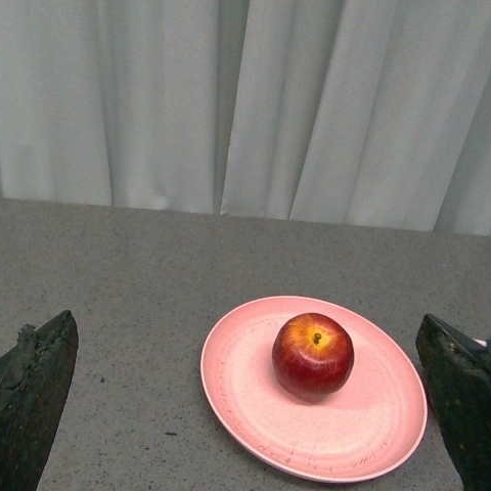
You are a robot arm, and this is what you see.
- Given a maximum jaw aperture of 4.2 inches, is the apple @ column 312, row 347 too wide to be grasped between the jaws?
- No
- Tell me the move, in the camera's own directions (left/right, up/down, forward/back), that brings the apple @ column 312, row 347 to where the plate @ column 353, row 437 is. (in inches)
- Right: 1.5 inches; down: 3.3 inches; back: 0.1 inches
